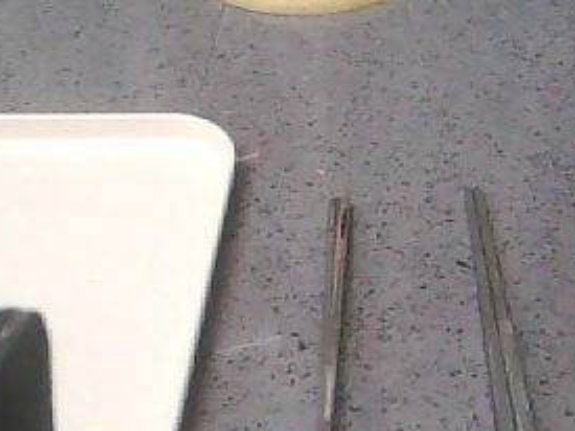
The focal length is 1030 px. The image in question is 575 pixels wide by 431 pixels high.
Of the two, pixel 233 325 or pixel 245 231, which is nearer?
pixel 233 325

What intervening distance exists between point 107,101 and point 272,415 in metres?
0.203

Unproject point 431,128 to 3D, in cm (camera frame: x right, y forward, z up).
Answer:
(6.5, 46.2, 3.9)

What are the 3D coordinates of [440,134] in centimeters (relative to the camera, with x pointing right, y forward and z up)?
(6.8, 45.7, 3.6)

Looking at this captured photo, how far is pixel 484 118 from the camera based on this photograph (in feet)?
1.522

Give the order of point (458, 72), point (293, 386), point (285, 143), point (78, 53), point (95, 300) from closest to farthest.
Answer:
point (293, 386)
point (95, 300)
point (285, 143)
point (458, 72)
point (78, 53)

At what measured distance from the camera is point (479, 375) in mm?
359

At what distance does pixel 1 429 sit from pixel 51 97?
414mm

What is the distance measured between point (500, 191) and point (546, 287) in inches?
2.18

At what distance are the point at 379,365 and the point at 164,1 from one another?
0.280 m

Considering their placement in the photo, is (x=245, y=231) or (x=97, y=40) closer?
(x=245, y=231)

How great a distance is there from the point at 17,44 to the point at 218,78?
0.115 metres

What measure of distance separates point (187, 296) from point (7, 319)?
0.282 metres

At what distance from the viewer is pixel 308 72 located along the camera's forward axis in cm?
50.2

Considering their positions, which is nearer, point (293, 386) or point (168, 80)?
point (293, 386)

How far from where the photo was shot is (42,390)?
0.117 meters

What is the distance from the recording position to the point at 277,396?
359 millimetres

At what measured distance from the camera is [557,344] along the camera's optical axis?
36.6 centimetres

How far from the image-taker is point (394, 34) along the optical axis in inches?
20.54

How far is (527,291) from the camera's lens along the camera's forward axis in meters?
0.384

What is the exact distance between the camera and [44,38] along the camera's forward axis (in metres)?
0.542

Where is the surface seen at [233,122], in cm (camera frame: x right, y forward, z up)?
(-2.5, 47.5, 4.3)

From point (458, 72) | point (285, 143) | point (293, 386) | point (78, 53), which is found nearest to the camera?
point (293, 386)
